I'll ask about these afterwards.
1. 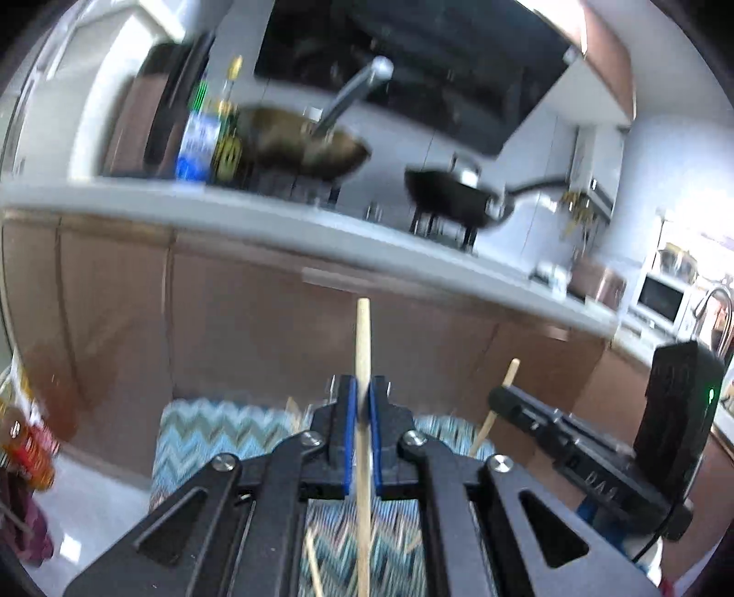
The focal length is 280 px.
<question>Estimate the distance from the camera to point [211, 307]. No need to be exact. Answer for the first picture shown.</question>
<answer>Its depth is about 0.37 meters.</answer>
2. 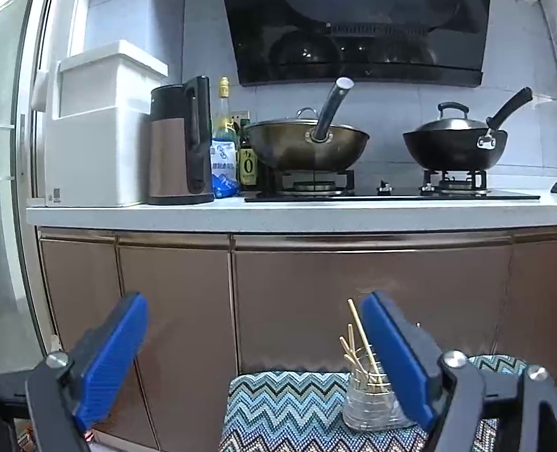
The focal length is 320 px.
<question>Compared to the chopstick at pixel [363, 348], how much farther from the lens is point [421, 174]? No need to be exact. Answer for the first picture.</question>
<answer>by 0.49 meters</answer>
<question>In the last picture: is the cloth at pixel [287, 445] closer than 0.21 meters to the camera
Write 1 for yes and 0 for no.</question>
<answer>0</answer>
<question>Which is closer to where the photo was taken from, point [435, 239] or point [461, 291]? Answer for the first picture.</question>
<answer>Point [461, 291] is nearer the lens.</answer>
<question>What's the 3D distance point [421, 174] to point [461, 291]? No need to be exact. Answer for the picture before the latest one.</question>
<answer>Close to 0.35 meters.</answer>
